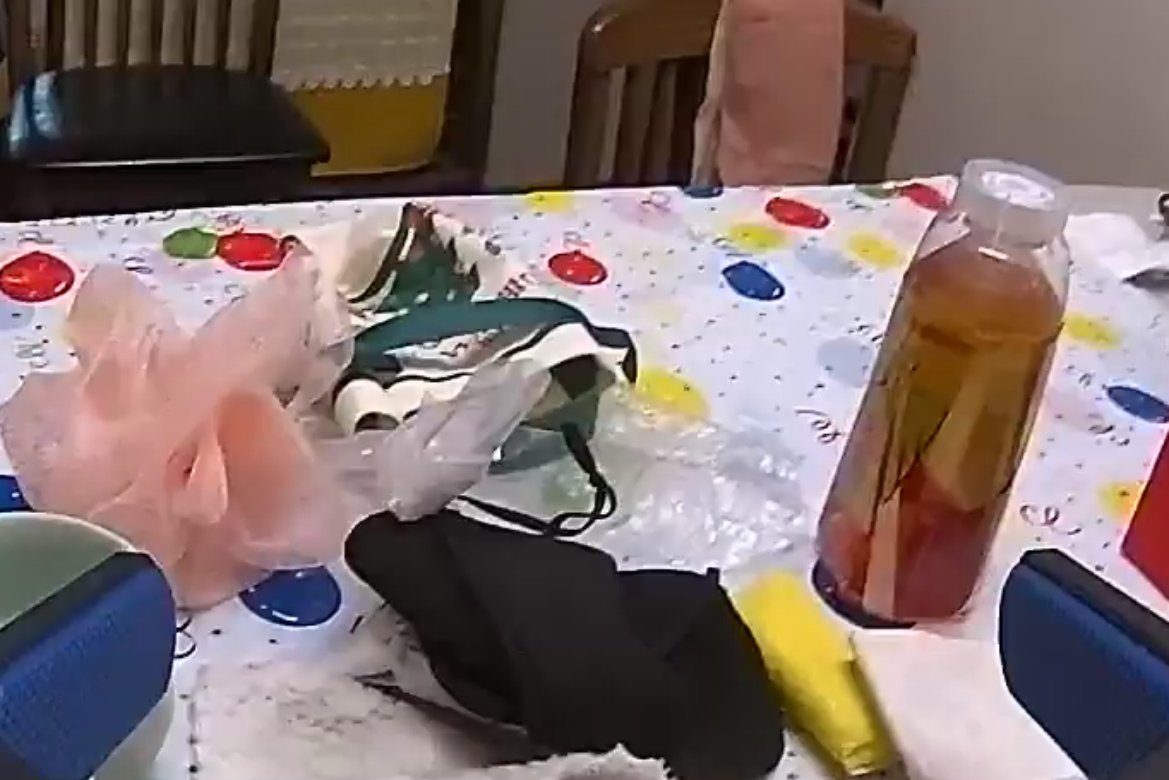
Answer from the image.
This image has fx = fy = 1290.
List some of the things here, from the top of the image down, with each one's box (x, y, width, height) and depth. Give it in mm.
- glass bottle: [818, 159, 250, 463]; 443 mm
- clear plastic bag: [475, 394, 341, 182]; 524 mm
- yellow packet: [732, 569, 164, 209]; 417 mm

